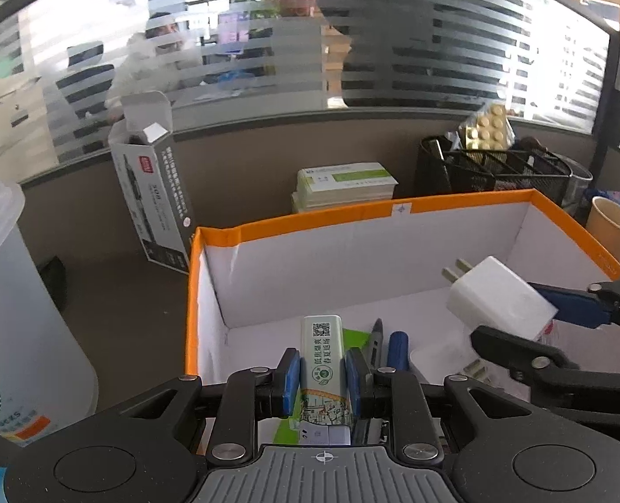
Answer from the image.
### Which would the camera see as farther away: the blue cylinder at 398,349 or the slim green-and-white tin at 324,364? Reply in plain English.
For the blue cylinder at 398,349 versus the slim green-and-white tin at 324,364, the deeper object is the blue cylinder.

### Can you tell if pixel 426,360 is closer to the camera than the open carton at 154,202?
Yes

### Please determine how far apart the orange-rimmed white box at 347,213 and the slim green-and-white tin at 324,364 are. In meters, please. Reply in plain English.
From the orange-rimmed white box at 347,213 to the slim green-and-white tin at 324,364 it is 0.109 meters.

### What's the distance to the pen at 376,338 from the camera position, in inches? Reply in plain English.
The pen at 376,338 has a depth from the camera of 9.4 inches.

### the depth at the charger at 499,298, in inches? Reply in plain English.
The charger at 499,298 has a depth from the camera of 5.6 inches.

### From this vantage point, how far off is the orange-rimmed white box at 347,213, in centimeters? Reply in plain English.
The orange-rimmed white box at 347,213 lies at roughly 21.7 centimeters from the camera.

